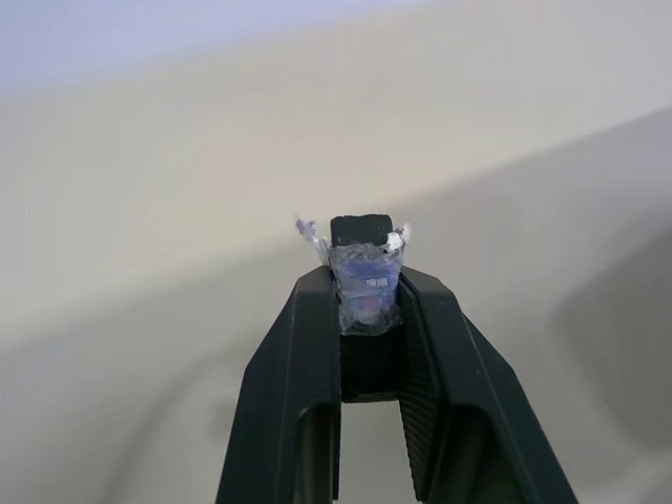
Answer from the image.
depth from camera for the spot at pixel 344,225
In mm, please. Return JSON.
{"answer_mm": 94}

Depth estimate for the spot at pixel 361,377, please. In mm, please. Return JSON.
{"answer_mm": 77}

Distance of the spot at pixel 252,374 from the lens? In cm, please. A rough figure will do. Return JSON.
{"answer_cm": 7}

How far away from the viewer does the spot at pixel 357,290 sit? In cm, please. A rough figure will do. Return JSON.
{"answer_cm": 8}

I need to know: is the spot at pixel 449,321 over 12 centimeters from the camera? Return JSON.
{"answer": false}

